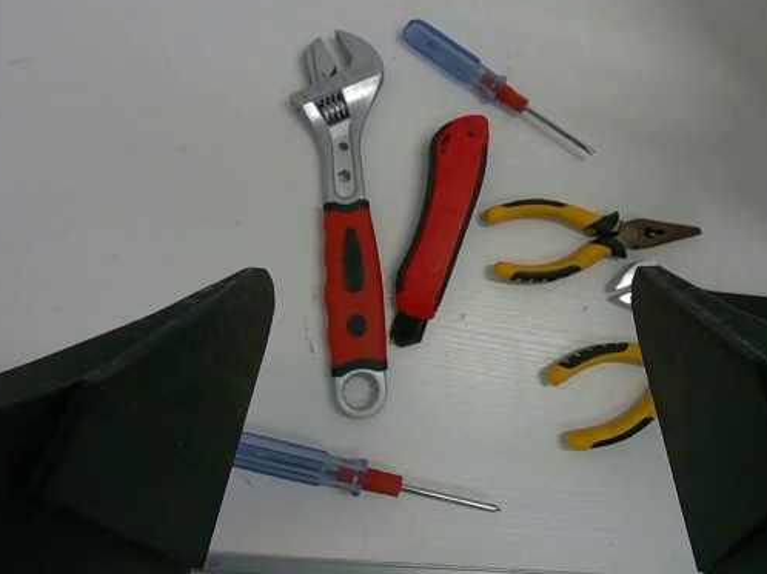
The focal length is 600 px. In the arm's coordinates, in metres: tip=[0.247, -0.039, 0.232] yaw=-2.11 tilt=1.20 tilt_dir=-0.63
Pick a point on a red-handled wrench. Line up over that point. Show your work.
Red-handled wrench: at (345, 236)
Going straight down, the gripper lands at: (384, 352)
Gap right in the image ≈ -0.026 m
Gap up in the image ≈ 0.069 m
Image right, in the arm's axes = (cos(yaw), sin(yaw)) = (cos(-2.11), sin(-2.11)) = (-0.513, -0.858)
Image up, in the arm's axes = (-sin(yaw), cos(yaw)) = (0.858, -0.513)
Move = gap right × image right + gap up × image up = -0.026 × (-0.513, -0.858) + 0.069 × (0.858, -0.513) = (0.073, -0.013) m
New position = tip + move = (0.247, -0.039) + (0.073, -0.013) = (0.320, -0.052) m
Length of the move = √(0.073² + (-0.013)²) = 0.074 m
Already lined up (within 0.02 m)? 0.074 ≥ 0.02, so no
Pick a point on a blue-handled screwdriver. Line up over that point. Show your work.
Blue-handled screwdriver: at (338, 470)
Going straight down, the gripper lands at: (384, 352)
Gap right in the image ≈ -0.023 m
Gap up in the image ≈ -0.066 m
Image right, in the arm's axes = (cos(yaw), sin(yaw)) = (cos(-2.11), sin(-2.11)) = (-0.513, -0.858)
Image up, in the arm's axes = (-sin(yaw), cos(yaw)) = (0.858, -0.513)
Move = gap right × image right + gap up × image up = -0.023 × (-0.513, -0.858) + (-0.066) × (0.858, -0.513) = (-0.045, 0.054) m
New position = tip + move = (0.247, -0.039) + (-0.045, 0.054) = (0.202, 0.015) m
Length of the move = √((-0.045)² + 0.054²) = 0.070 m
Already lined up (within 0.02 m)? 0.070 ≥ 0.02, so no
